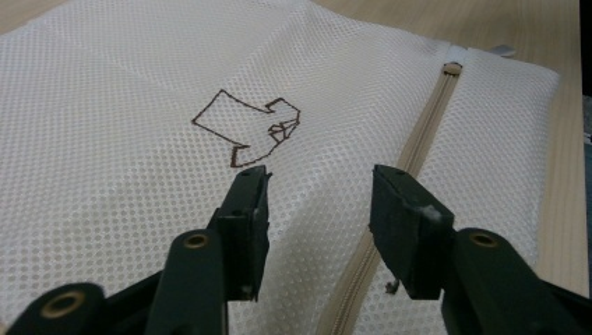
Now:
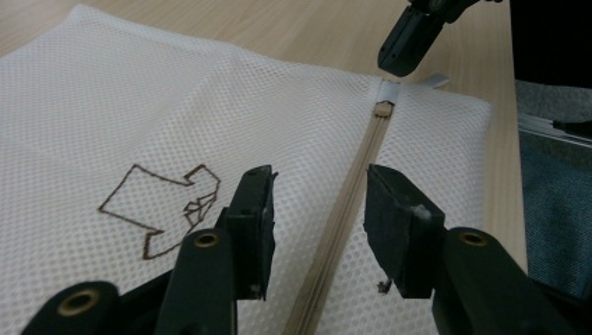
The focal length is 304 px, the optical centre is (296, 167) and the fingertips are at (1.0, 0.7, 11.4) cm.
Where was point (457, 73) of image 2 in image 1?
[522, 45]
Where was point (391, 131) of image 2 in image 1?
[460, 90]
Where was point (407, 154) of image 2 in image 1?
[474, 110]
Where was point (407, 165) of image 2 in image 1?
[475, 120]
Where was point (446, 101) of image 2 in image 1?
[513, 67]
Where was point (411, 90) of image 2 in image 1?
[478, 55]
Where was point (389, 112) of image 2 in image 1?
[458, 70]
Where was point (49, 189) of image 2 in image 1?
[145, 102]
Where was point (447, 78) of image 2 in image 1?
[513, 50]
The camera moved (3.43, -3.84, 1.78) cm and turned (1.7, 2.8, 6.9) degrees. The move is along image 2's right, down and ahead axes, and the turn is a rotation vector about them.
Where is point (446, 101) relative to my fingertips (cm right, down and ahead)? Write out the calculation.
Match in image 1: (513, 67)
Lens distortion: small
Without the rotation = (513, 67) rotated by (-1.7, -2.8, -6.9) degrees = (477, 57)
Parallax in y = 57 − 101 = -44 px
Pixels from centre = 57 − 167 = -110 px
Depth = (focal length × move down − pixels from centre × move ahead) ÷ parallax = (304 × (-3.84) − (-110) × 1.78) ÷ (-44) = (-1167.36 − (-195.8)) ÷ (-44) = -971.56 ÷ (-44) = 22.1 cm
Right of the camera = (x − centre x) × depth ÷ focal length = (446 − 296) × 22.1 ÷ 304 = 10.9 cm
Down from the camera = (y − centre y) × depth ÷ focal length = (101 − 167) × 22.1 ÷ 304 = -4.8 cm
Offset = (right, down, depth) − fingertips = (10.9, -4.8, 22.1) − (1.0, 0.7, 11.4) = (9.9, -5.5, 10.7) cm
Between the fingers? no
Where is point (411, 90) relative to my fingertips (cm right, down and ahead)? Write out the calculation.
Match in image 1: (478, 55)
Lens distortion: small
Without the rotation = (478, 55) rotated by (-1.7, -2.8, -6.9) degrees = (443, 49)
Parallax in y = 49 − 90 = -41 px
Pixels from centre = 49 − 167 = -118 px
Depth = (focal length × move down − pixels from centre × move ahead) ÷ parallax = (304 × (-3.84) − (-118) × 1.78) ÷ (-41) = (-1167.36 − (-210.04)) ÷ (-41) = -957.32 ÷ (-41) = 23.3 cm
Right of the camera = (x − centre x) × depth ÷ focal length = (411 − 296) × 23.3 ÷ 304 = 8.8 cm
Down from the camera = (y − centre y) × depth ÷ focal length = (90 − 167) × 23.3 ÷ 304 = -5.9 cm
Offset = (right, down, depth) − fingertips = (8.8, -5.9, 23.3) − (1.0, 0.7, 11.4) = (7.8, -6.6, 11.9) cm
Between the fingers? no
